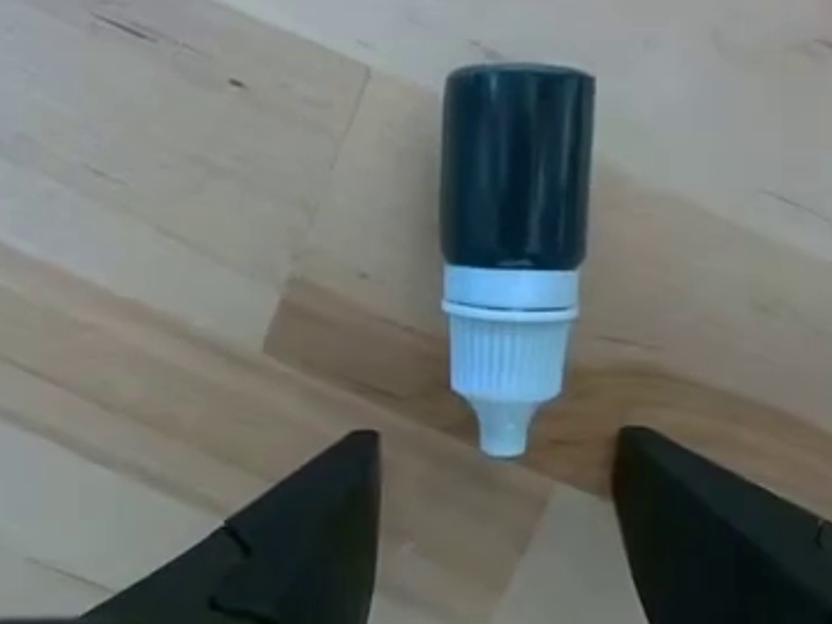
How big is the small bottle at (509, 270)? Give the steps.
Real size ≈ 4.7 cm
Opposite edges: (500, 456), (521, 66)
Size in pixels = √((521 − 500)² + (456 − 66)²) = 391 px
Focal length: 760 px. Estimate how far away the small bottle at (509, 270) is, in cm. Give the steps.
Depth = focal length × real size / size in pixels = 760 × 4.7 / 391 = 9.1 cm
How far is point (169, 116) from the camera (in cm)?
10.2
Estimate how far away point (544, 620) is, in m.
0.11
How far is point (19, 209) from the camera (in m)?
0.11
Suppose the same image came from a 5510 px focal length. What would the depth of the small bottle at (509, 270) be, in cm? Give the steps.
Depth = focal length × real size / size in pixels = 5510 × 4.7 / 391 = 66.2 cm
